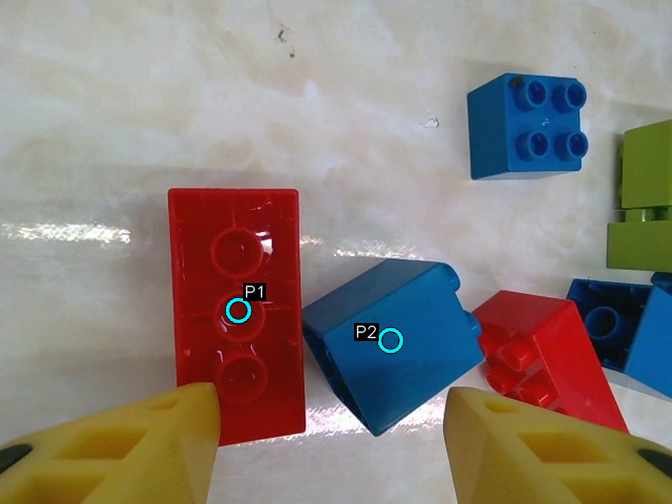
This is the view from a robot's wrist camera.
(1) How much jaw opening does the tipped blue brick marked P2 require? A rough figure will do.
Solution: Probably around 0.05 metres.
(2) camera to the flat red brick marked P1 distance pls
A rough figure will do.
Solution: Its depth is about 0.10 metres.
